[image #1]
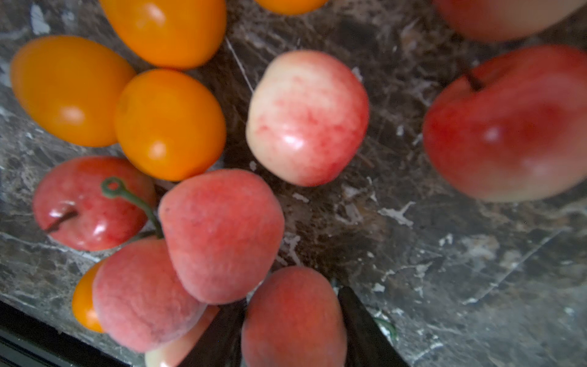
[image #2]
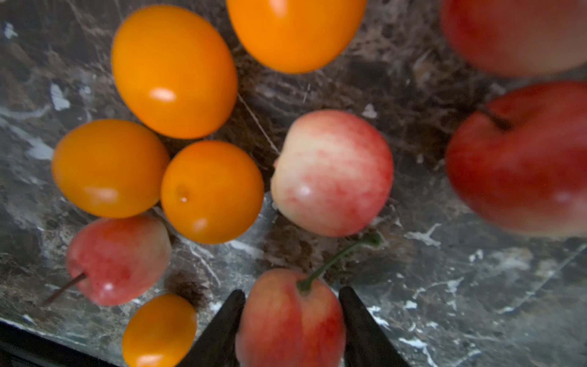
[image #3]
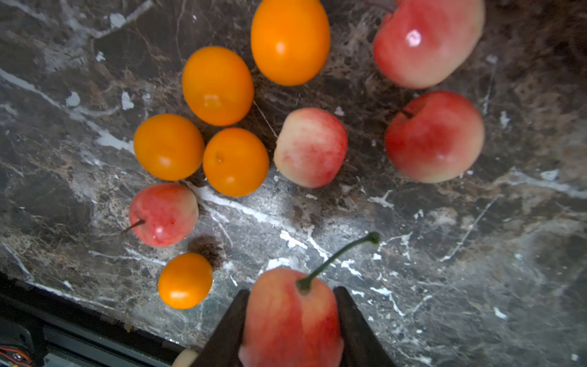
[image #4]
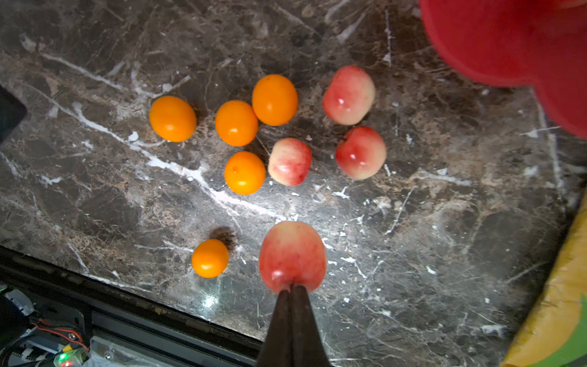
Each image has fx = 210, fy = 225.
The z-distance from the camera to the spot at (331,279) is 0.206 meters.
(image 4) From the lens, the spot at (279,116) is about 0.149 meters away.
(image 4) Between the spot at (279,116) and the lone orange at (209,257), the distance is 0.132 meters.
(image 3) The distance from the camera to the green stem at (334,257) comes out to 0.109 meters.
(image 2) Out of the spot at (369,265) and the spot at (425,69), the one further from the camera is the spot at (369,265).
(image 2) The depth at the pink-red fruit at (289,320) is 0.070 meters.
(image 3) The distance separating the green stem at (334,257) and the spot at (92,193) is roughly 0.179 meters.
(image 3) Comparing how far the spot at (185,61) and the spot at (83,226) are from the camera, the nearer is the spot at (185,61).
